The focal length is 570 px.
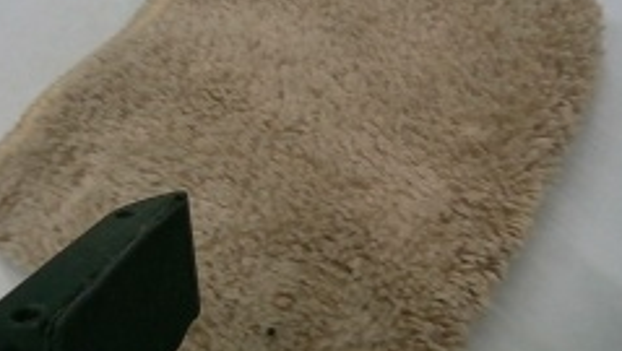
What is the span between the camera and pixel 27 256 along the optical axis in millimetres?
148

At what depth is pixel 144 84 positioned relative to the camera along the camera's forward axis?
0.526 feet

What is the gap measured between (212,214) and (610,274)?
0.09 meters

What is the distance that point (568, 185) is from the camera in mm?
132

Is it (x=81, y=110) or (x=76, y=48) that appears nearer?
(x=81, y=110)

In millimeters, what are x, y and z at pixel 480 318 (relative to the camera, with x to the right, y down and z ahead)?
(38, 32, 122)

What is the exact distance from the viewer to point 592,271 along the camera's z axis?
0.12 metres

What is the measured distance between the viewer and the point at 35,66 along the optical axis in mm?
204

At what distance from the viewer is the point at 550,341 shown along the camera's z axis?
0.12m

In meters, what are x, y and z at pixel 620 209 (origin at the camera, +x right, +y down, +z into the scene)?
(0.074, 0.008, 0.126)

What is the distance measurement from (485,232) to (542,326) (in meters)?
0.03

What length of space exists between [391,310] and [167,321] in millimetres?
47

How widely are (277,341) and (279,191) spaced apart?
34 millimetres

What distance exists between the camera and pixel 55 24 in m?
0.21

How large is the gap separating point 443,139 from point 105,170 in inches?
3.38

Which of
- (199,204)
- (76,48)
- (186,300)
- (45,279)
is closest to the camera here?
(45,279)

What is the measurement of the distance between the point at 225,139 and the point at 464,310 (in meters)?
0.07

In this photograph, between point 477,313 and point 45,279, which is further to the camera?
point 477,313

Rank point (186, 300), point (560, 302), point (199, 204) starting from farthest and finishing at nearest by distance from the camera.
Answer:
point (199, 204) > point (560, 302) > point (186, 300)

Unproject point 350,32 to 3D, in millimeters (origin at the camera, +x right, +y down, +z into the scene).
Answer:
(11, -39, 154)

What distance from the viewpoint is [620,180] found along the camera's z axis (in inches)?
5.08

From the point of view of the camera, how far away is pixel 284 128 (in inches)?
5.62

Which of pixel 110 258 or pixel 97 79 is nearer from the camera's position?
pixel 110 258
